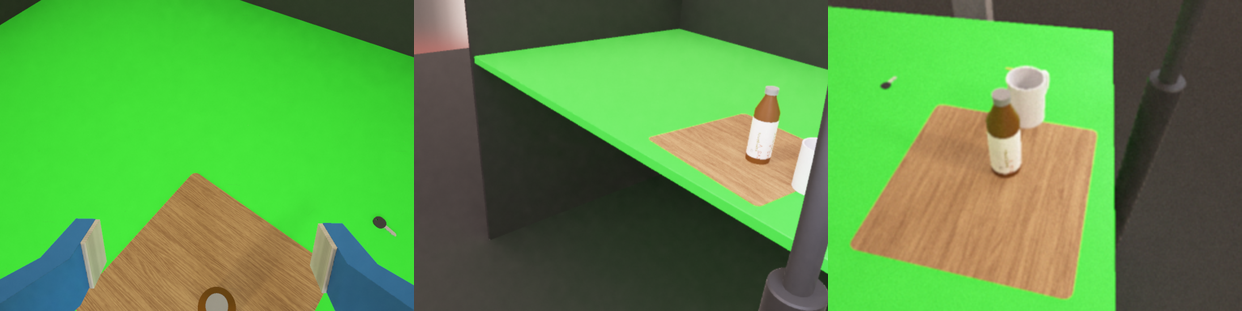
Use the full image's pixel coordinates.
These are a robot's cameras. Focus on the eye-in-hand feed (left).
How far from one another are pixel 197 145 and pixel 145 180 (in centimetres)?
15.9

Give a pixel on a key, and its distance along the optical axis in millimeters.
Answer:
(382, 224), 594 millimeters

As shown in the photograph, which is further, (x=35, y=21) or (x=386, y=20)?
(x=35, y=21)

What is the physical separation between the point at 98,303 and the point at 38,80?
0.687 m

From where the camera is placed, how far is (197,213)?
622 millimetres

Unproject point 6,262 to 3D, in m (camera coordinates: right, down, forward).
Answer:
(-0.421, 0.225, 0.581)

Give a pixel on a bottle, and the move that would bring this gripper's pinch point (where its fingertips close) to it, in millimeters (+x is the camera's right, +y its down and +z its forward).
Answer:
(217, 300), offset (13, 157, 253)

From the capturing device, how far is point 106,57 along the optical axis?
35.74 inches

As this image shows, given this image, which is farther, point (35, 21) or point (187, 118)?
point (35, 21)

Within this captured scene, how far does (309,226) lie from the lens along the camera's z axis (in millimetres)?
601

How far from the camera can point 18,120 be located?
78.2 centimetres

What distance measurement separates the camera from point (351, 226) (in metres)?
0.598

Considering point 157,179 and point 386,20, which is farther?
point 386,20

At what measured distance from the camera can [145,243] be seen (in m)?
0.591

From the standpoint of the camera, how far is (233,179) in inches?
26.18

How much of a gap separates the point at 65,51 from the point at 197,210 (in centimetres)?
72.2

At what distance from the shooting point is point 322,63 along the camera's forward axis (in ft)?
2.829

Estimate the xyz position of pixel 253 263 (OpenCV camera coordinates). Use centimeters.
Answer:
(9.5, 21.9, 56.3)

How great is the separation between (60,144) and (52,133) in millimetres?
50
